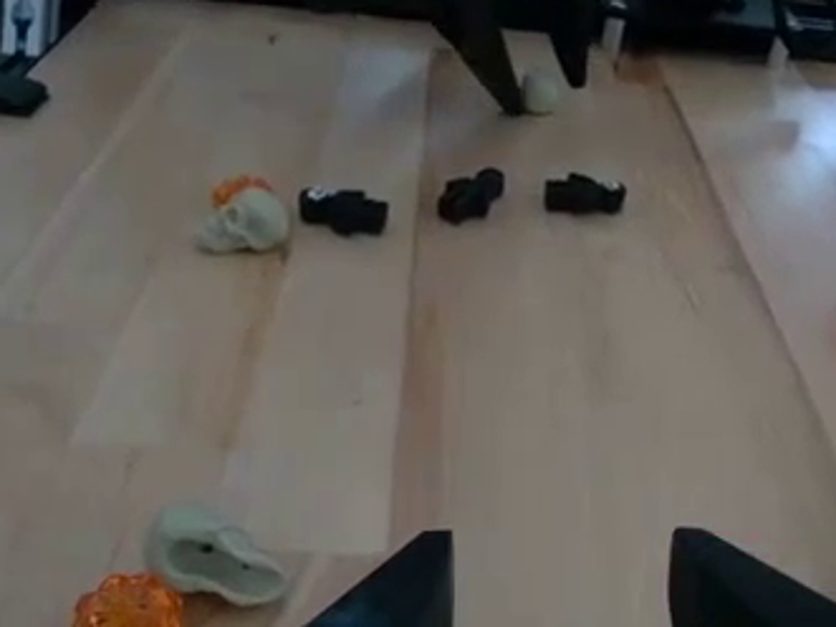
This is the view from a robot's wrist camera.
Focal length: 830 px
Query: Tell me the up/down offset of the orange ball @ [130, 625] relative to the end effector's line of sight in the wrist image.
Result: Down: 5.2 cm.
Query: i need the depth for the pale skull @ [213, 552]
Result: 19.7 cm.
Query: Along the gripper's pointing direction, would the orange ball @ [130, 625] lie beyond a 3 cm advance?
Result: Yes.
Query: The pale skull @ [213, 552], left or right of the fingertips, and how much?
Result: Left: 7.5 cm.
Query: In the left-right direction, how far is the orange ball @ [130, 625] from the fingers?
Result: Left: 8.9 cm.
